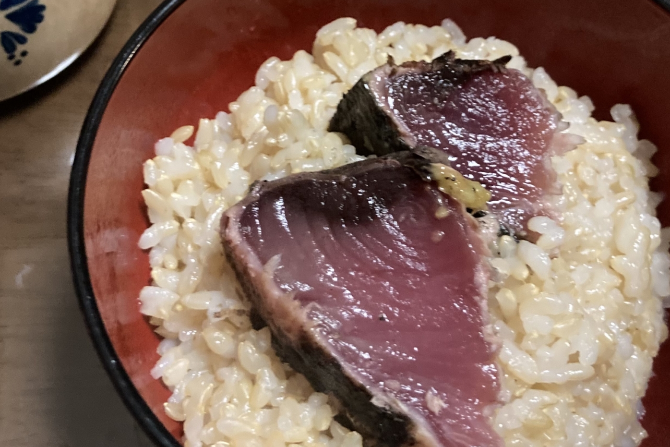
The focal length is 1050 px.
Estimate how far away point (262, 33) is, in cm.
22.4
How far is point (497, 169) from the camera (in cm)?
19.8
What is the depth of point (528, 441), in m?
0.18
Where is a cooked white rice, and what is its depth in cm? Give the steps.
Position in the image: (535, 314)
Edge pixels: (143, 237), (646, 379)
Span in pixels = √((646 − 143)² + (379 − 237)²) = 523 px
True span ≈ 9.3 cm
Depth = focal length × true span / span in pixels = 1050 × 9.3 / 523 = 18.7 cm
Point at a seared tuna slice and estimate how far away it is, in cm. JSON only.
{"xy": [385, 320], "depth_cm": 17.6}
